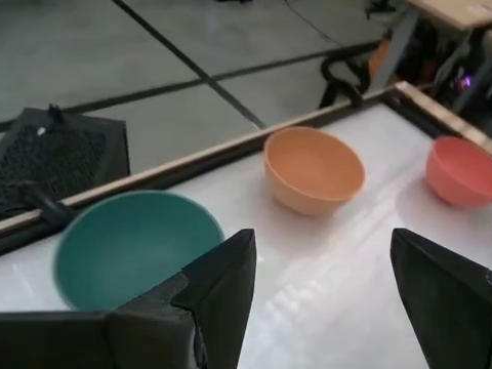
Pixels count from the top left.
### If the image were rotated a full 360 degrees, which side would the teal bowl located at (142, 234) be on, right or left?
Left

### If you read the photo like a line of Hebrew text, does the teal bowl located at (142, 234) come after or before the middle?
After

